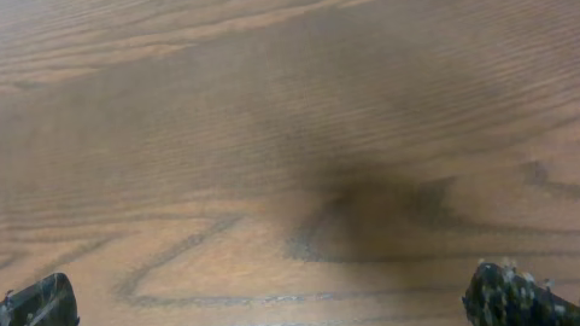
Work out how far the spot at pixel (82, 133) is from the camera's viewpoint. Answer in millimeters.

361 millimeters

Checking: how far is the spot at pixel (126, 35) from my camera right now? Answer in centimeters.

40 centimeters

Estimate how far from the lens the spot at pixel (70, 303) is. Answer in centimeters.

9 centimeters

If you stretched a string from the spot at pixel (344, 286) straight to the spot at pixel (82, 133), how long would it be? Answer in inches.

11 inches

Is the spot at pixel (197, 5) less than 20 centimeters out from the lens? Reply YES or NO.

NO

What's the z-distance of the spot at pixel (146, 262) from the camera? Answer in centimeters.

30 centimeters

